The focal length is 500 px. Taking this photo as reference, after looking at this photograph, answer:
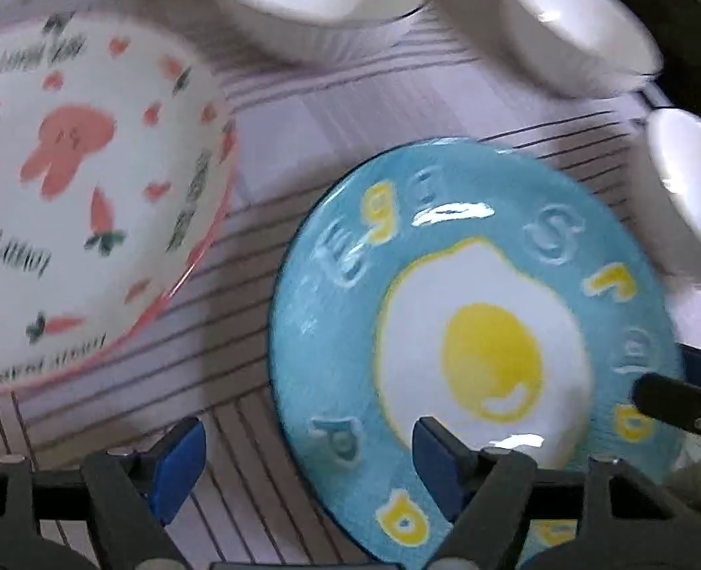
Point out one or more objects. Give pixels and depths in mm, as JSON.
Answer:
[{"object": "white rabbit-and-carrot plate", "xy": [37, 199], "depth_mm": 210}, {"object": "blue egg plate", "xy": [473, 339], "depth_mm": 226}]

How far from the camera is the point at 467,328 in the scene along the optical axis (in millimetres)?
227

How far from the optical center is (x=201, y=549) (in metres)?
0.171

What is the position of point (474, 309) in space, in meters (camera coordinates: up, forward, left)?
(-0.011, 0.232, -0.059)

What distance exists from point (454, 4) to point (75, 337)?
34.7 centimetres

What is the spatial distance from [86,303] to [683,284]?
35.0 cm

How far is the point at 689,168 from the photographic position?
0.930ft

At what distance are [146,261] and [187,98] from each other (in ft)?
0.268

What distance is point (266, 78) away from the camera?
267 mm

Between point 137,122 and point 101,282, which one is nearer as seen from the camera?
point 101,282

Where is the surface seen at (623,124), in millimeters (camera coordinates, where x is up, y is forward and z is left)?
(126, 334, -213)

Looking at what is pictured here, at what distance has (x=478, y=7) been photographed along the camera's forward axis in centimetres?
34.9

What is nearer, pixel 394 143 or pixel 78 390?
pixel 78 390

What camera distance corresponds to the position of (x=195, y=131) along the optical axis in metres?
0.217

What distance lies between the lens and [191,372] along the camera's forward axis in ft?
0.645

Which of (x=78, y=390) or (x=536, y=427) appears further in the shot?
(x=536, y=427)

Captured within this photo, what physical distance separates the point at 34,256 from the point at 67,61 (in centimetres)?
10.8

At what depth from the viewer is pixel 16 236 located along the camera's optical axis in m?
0.201
